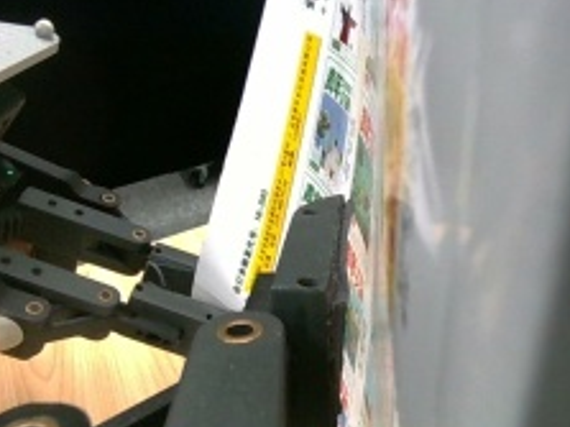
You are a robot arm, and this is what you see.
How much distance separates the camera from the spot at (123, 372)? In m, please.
Approx. 0.338 meters.
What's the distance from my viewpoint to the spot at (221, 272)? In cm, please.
Approx. 21.7 centimeters.
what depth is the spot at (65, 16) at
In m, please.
Approx. 1.189 meters.
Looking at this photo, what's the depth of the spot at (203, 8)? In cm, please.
Approx. 129.7 centimeters.
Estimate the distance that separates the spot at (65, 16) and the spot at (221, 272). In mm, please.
Approx. 1139 millimeters.
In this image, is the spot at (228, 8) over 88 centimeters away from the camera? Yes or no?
Yes.
